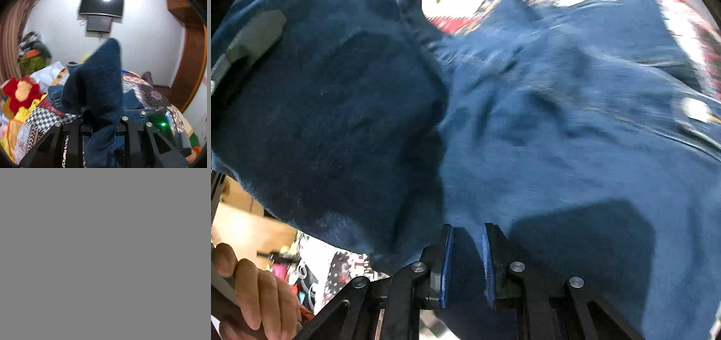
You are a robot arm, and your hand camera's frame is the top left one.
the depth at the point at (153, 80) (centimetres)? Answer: 163 cm
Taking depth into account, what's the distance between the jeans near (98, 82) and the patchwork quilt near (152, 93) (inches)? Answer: 21 in
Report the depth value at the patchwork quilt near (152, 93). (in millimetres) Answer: 469 mm
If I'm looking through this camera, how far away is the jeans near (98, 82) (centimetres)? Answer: 6 cm
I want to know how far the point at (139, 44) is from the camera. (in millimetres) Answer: 1230 mm
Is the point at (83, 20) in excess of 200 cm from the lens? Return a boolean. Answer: false
